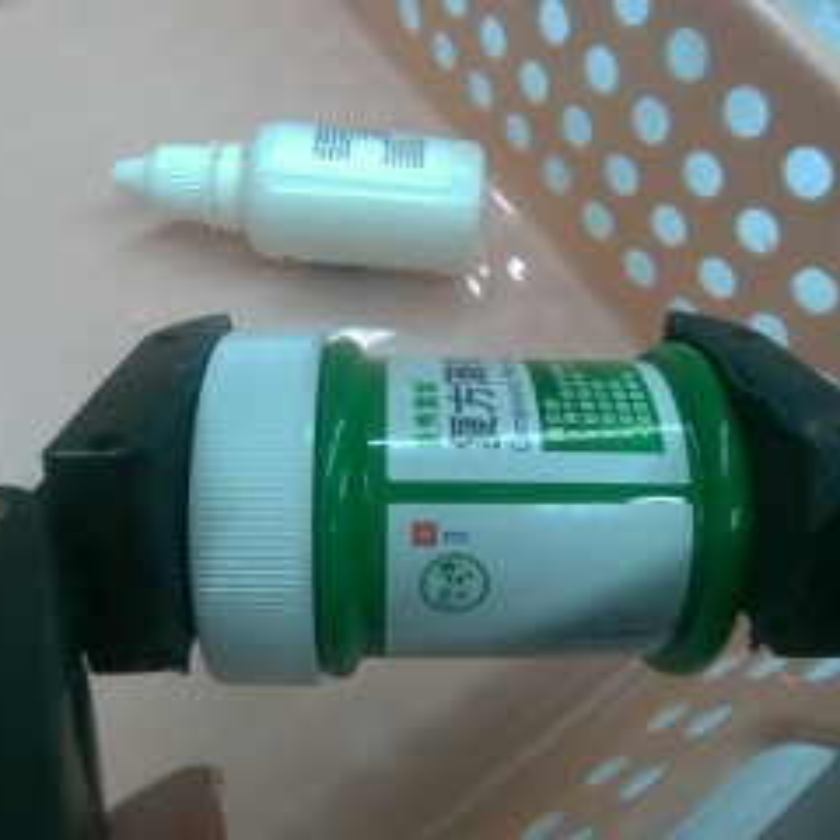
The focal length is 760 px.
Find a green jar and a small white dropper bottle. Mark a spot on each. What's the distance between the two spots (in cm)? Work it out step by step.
Green jar: at (491, 509), depth ≈ 7.0 cm
Small white dropper bottle: at (334, 173), depth ≈ 16.3 cm
Offset in the image plane ≈ 6.6 cm
Depth offset = 16.3 - 7.0 = 9.3 cm
Distance = sqrt(offset in the image plane^2 + depth offset^2) = sqrt(6.6^2 + 9.3^2) = 11.4 cm
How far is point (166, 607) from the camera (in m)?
0.068
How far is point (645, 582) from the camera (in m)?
0.071
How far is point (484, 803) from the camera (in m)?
0.148
